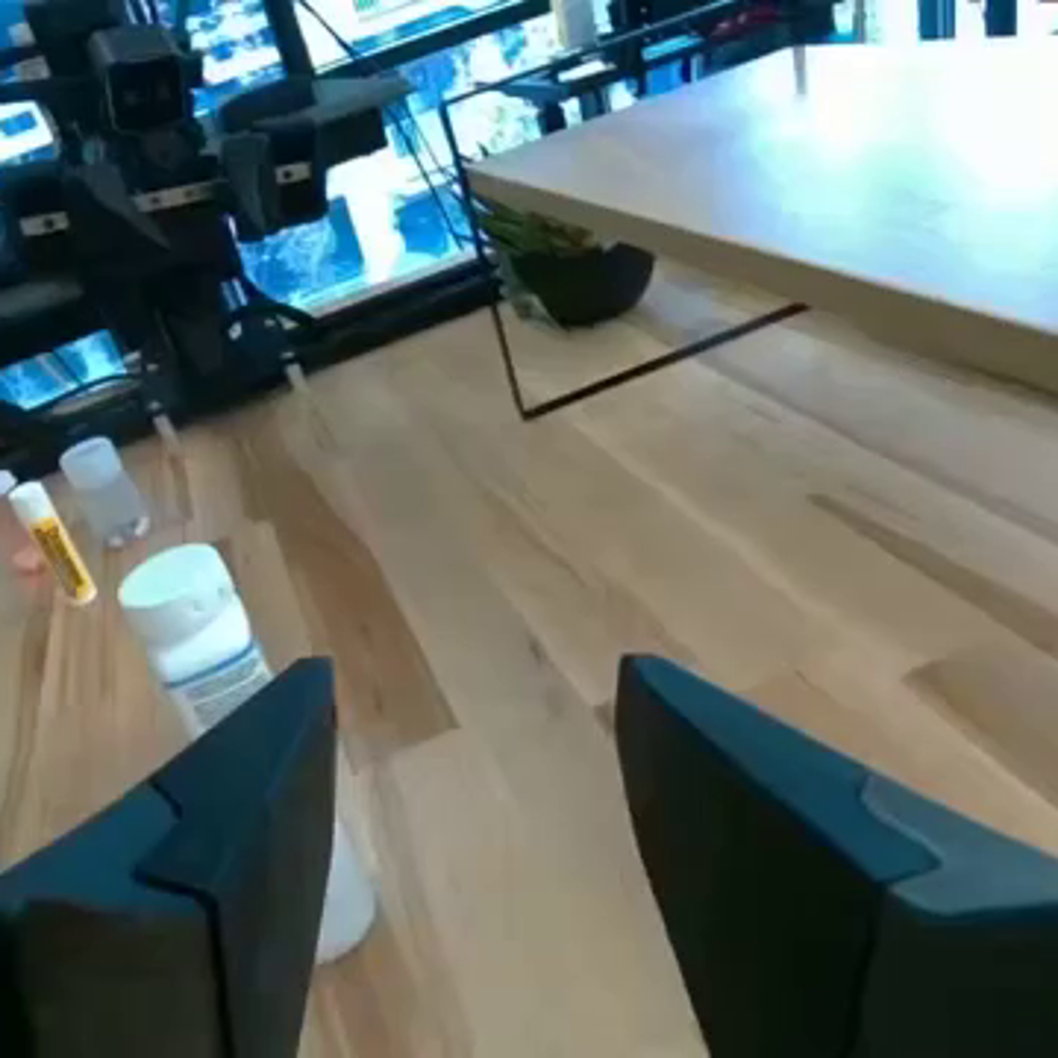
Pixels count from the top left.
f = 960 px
Would the white cap at column 177, row 589 be right of centre in a horizontally flipped copy of this image?
Answer: yes
Were the white cap at column 177, row 589 exchanged with an item placed at the very middle of the picture, in which direction, right or left, would the white cap at column 177, row 589 be carried?
Answer: right
